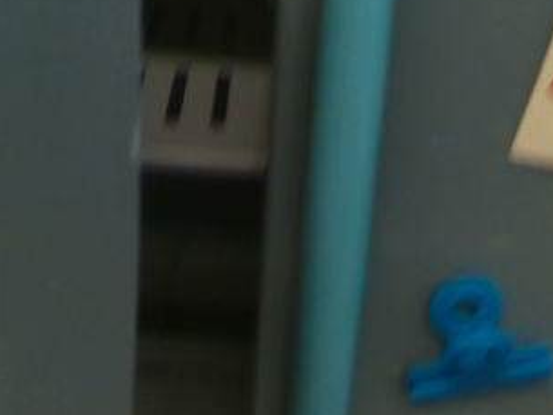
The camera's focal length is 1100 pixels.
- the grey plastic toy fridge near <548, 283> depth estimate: 36.3 cm
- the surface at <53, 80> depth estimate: 23.5 cm
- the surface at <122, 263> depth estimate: 27.1 cm
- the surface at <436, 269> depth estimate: 35.8 cm
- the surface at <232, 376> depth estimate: 44.4 cm
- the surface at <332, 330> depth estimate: 33.5 cm
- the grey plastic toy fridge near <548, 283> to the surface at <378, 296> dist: 5.5 cm
